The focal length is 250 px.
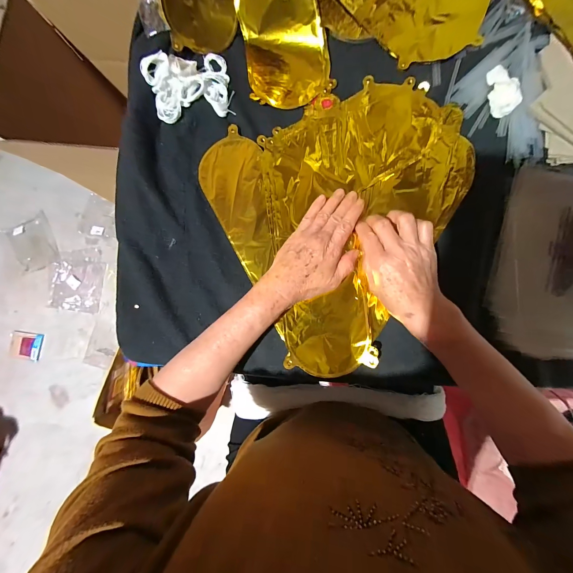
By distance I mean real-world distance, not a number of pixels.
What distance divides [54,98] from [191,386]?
1.01 meters

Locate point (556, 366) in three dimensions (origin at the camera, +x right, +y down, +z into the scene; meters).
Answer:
(0.348, 0.103, 0.328)

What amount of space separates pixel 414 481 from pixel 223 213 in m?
0.39

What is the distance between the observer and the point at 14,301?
1.17 metres

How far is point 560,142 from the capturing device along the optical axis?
338 millimetres

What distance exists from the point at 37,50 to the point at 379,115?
97.4cm

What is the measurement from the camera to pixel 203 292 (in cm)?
38.7

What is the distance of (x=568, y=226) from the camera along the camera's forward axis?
33.3 centimetres

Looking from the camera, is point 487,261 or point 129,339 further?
point 129,339

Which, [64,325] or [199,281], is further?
[64,325]

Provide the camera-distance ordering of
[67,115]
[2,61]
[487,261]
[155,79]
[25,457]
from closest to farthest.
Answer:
[487,261], [155,79], [2,61], [67,115], [25,457]

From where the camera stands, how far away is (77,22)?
787 mm

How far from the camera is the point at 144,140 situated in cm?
39.6

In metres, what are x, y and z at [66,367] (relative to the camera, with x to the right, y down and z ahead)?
(-0.969, 0.359, 1.124)

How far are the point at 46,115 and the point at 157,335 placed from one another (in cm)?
85.3

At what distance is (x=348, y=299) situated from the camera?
1.208 feet

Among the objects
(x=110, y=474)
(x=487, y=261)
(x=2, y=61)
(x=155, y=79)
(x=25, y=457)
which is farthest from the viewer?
(x=25, y=457)

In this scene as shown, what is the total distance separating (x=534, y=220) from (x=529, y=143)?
0.11 metres

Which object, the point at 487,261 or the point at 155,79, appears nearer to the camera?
the point at 487,261

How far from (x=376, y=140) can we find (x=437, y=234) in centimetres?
16.3

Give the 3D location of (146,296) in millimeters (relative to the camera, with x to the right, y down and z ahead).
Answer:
(-216, 16, 394)

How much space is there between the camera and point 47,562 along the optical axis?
0.561 ft

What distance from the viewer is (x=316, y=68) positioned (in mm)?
398
